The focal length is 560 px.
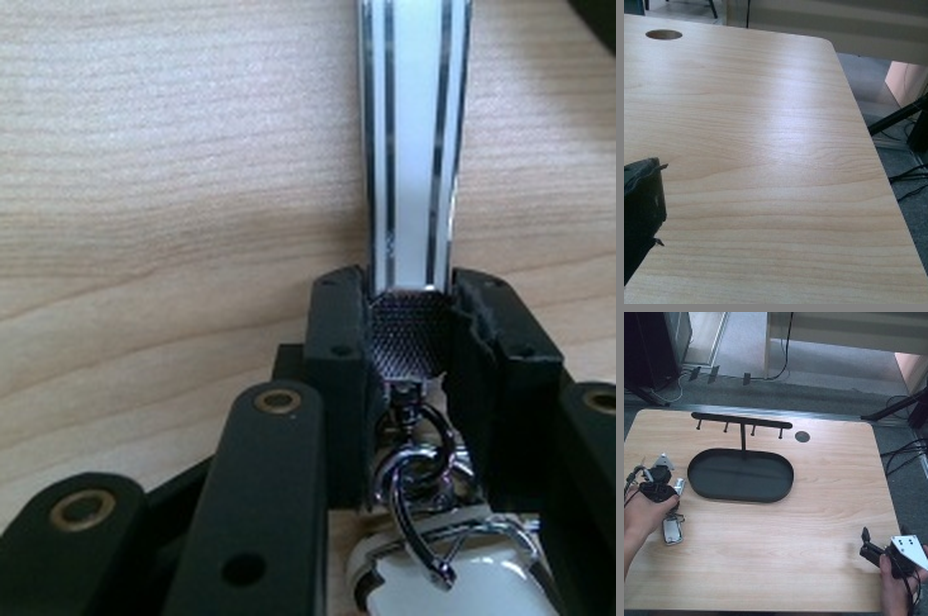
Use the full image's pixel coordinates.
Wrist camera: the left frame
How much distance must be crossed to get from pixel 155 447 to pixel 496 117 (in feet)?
0.307

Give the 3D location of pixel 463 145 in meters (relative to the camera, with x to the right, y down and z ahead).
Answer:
(0.030, -0.032, 0.106)

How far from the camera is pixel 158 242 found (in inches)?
4.24

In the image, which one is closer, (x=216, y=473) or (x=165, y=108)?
(x=216, y=473)

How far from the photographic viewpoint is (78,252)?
10.8 cm

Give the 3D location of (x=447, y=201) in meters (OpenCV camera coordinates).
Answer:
(0.022, -0.017, 0.086)

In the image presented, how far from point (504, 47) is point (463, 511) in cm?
8.5

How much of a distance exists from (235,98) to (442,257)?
0.161ft

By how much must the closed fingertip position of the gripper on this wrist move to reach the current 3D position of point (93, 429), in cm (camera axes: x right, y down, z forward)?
(-6.1, 1.6, 0.1)

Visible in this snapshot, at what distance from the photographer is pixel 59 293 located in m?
0.109

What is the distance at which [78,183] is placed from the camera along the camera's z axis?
4.17 inches

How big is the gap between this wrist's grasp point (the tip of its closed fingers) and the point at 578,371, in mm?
39

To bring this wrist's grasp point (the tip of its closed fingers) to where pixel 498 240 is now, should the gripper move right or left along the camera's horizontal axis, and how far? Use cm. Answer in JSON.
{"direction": "right", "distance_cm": 2.0}

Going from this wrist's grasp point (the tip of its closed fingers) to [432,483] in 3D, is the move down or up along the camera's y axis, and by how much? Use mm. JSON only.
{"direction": "down", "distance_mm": 22}

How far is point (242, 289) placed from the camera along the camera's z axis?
109mm

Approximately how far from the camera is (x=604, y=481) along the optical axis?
0.058m

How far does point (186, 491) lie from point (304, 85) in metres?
0.073

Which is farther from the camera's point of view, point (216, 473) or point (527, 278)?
point (527, 278)

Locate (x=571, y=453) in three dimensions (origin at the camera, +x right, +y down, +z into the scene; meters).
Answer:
(0.032, 0.018, 0.066)

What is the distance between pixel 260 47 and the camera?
0.103 m

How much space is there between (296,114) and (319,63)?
1.0 cm

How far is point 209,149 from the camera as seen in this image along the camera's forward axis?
105mm

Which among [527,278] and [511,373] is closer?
[511,373]

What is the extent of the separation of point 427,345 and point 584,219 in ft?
0.152

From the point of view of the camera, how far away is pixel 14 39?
0.335ft
